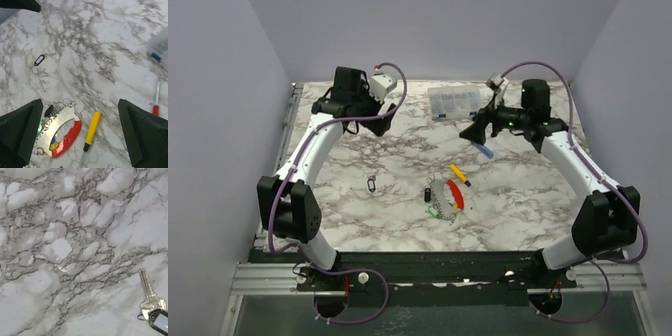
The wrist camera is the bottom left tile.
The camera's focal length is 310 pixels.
camera range to the black-tagged key at (158, 313) (cm): 31.6
lens-to-surface at (124, 257) distance (cm): 31.2
sensor-to-surface at (166, 274) distance (cm): 30.7
